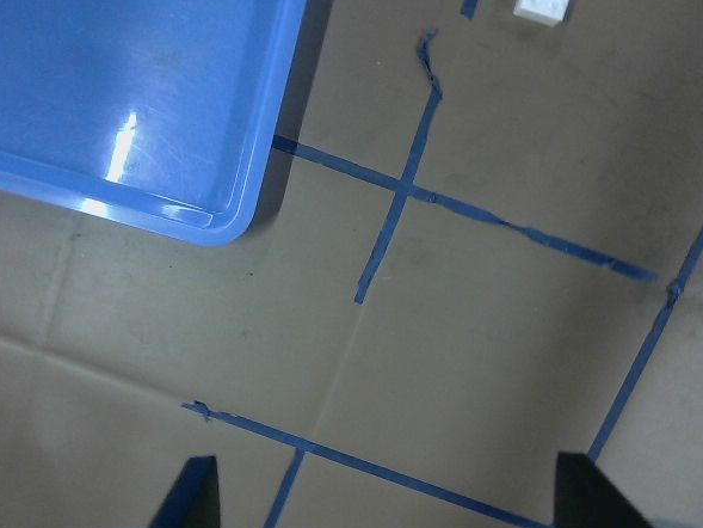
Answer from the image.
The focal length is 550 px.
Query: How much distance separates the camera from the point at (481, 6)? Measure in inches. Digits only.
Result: 16.4
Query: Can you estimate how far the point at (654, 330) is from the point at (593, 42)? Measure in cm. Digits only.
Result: 23.7
